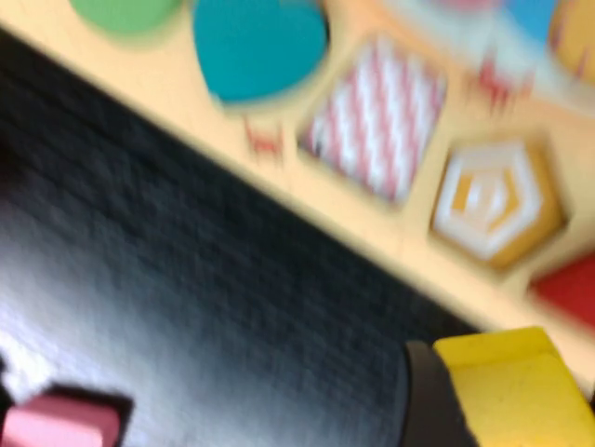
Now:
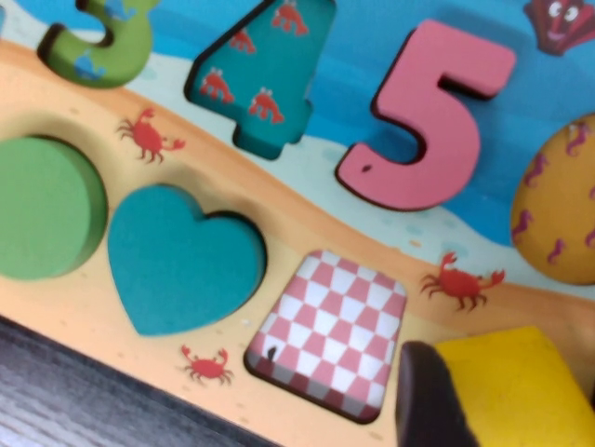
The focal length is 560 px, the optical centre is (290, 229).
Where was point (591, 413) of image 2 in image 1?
moved
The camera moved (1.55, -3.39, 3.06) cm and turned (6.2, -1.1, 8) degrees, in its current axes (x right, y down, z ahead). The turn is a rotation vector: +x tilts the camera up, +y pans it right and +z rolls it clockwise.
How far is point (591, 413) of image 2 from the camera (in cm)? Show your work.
In image 1: it moved, so can't triangulate
Depth ≈ 10.5 cm
